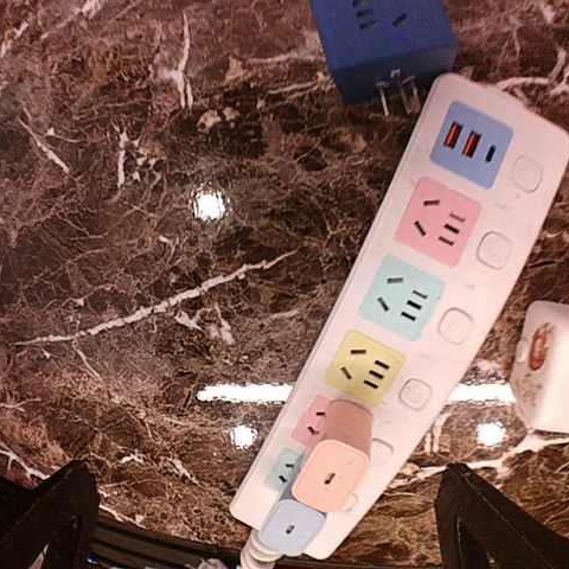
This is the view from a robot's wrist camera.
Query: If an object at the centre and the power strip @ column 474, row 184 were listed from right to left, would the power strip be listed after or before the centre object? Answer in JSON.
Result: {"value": "before"}
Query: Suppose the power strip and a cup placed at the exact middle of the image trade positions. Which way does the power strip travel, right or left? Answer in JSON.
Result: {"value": "left"}
